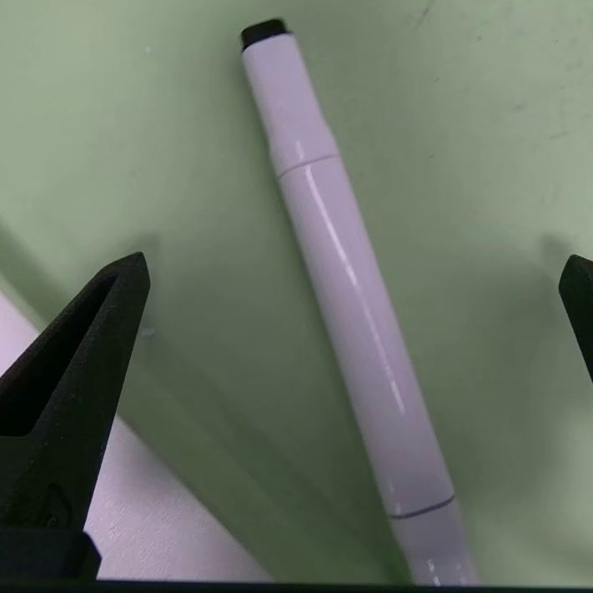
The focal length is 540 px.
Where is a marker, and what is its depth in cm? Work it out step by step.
Position in the image: (364, 319)
Endpoints: (323, 317), (388, 295)
Span in pixels = sqrt((388 - 323)^2 + (317 - 295)^2) = 69 px
Physical span: about 1.5 cm
Depth = focal length * physical span / span in pixels = 540 * 1.5 / 69 = 11.7 cm
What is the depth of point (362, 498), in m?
0.130
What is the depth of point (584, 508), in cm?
13.0
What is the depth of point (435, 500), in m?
0.116
